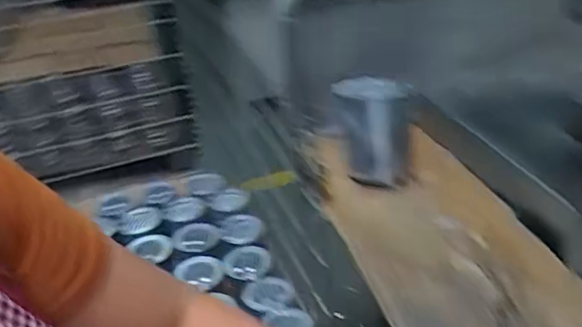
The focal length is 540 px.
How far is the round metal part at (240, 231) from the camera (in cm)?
108.5
